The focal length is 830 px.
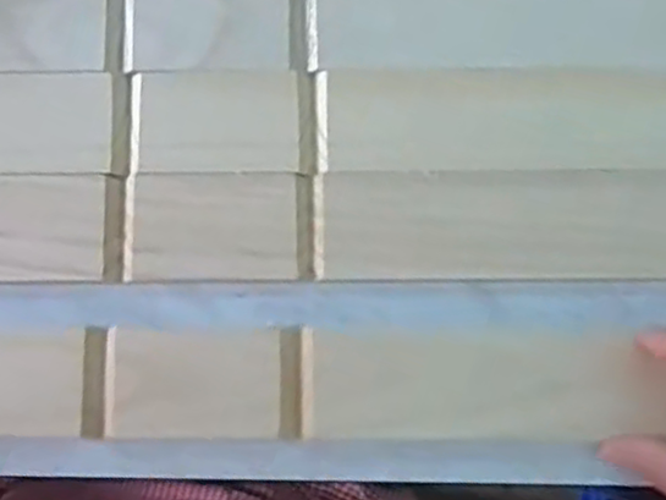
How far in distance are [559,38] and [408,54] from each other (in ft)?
0.281

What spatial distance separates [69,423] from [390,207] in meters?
0.199

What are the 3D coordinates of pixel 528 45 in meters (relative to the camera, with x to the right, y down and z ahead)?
(0.107, -0.113, 0.479)

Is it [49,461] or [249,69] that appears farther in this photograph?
[249,69]

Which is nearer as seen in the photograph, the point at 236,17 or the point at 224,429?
the point at 224,429

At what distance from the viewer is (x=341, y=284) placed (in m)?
0.433

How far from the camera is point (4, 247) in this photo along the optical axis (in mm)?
415

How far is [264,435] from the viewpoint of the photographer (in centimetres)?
40.8

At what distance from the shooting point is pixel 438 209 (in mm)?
441

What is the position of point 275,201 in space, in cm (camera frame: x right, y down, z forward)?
(-3.1, -2.5, 43.4)

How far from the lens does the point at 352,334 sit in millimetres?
428

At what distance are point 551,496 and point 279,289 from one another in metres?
0.779

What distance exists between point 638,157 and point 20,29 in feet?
1.118

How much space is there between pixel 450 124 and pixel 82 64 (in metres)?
0.202

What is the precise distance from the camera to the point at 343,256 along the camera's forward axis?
43.5 centimetres

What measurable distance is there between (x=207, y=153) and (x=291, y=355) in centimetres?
11.6

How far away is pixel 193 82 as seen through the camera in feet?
1.468

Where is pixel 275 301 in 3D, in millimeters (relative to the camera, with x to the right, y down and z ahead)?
(-31, 27, 423)

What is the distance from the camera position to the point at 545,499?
3.500 ft

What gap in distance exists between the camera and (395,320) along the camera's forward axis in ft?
1.430
